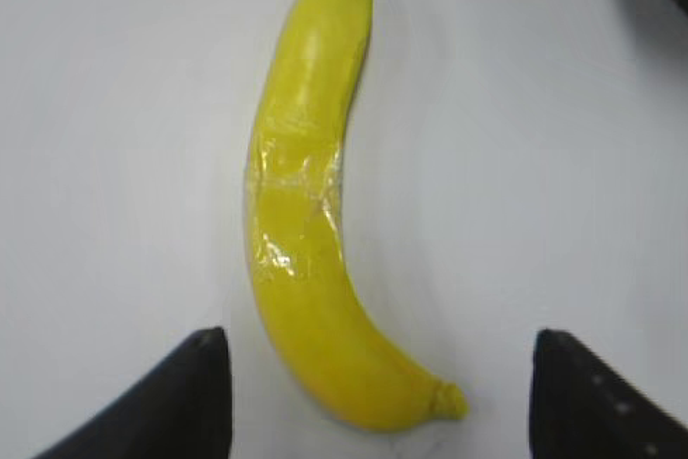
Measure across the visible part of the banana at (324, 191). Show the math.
True size: about 14.7 cm
Opposite edges: (286, 19), (379, 431)
Size in the image = sqrt((379 - 286)^2 + (431 - 19)^2) = 422 px
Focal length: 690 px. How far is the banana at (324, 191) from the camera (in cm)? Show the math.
Distance from the camera = focal length * true size / size in the image = 690 * 14.7 / 422 = 24.0 cm
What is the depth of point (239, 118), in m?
0.266
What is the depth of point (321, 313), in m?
0.230
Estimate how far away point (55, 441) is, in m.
0.249
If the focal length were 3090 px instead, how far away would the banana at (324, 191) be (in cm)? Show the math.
Distance from the camera = focal length * true size / size in the image = 3090 * 14.7 / 422 = 107.6 cm
